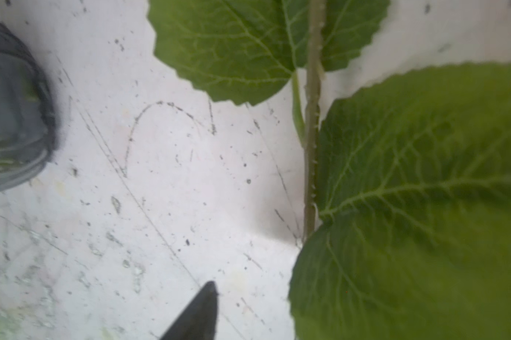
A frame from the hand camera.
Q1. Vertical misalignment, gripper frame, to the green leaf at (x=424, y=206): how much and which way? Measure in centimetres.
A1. 5.5 cm up

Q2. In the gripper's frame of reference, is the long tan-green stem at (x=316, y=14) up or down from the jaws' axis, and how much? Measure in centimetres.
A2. 9.0 cm up

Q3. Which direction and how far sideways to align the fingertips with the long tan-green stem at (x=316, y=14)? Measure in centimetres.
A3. 0.6 cm to the right

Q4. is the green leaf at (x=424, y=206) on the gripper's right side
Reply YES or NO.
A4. YES

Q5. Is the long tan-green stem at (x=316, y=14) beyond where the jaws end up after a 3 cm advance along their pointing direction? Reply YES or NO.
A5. NO

